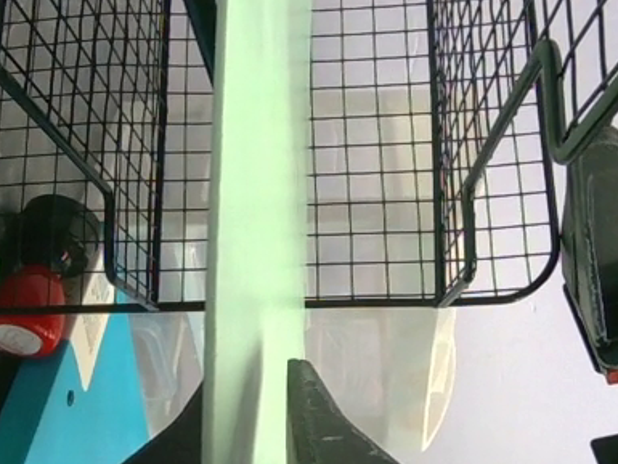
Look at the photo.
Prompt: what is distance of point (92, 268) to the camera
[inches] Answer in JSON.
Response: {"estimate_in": 14.1}

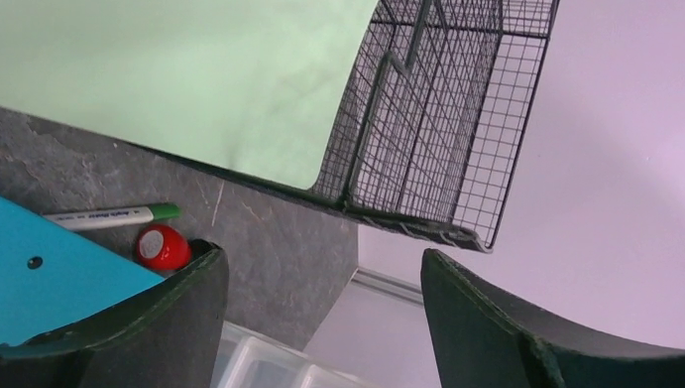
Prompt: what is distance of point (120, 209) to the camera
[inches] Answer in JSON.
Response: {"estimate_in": 12.3}

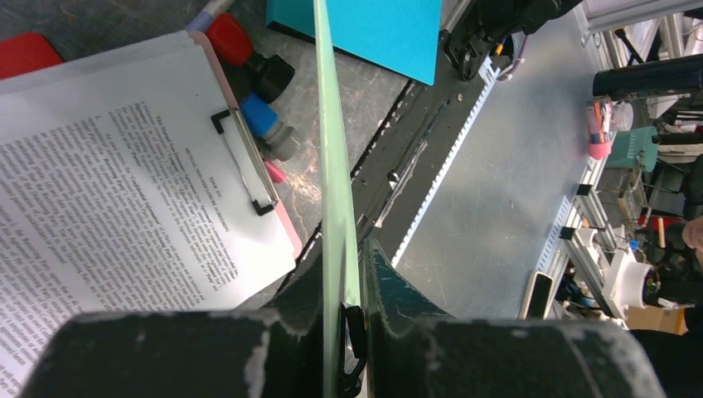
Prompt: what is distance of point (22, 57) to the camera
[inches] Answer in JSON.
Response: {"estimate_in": 8.3}

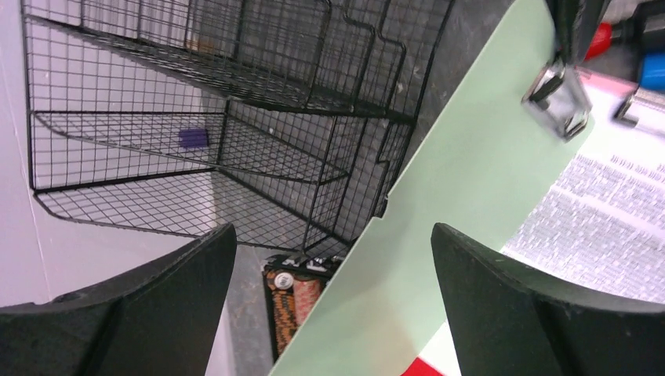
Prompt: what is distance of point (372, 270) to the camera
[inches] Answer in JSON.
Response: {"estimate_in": 7.6}

